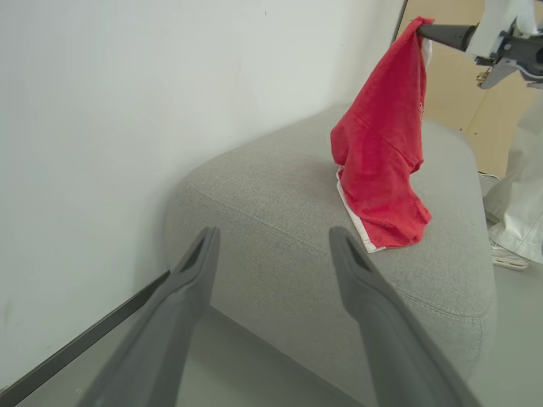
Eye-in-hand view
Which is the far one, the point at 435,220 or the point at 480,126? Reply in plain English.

The point at 480,126.

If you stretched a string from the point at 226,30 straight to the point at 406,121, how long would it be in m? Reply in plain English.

Straight line: 0.355 m.

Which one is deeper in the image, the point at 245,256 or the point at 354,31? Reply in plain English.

The point at 354,31.

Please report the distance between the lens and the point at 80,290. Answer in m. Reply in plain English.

The camera is 0.468 m from the point at 80,290.

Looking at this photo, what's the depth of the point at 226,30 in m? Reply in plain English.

The depth is 0.485 m.

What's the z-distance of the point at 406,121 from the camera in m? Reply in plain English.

0.348 m or so.

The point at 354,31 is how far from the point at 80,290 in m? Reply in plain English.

That's roughly 1.062 m.

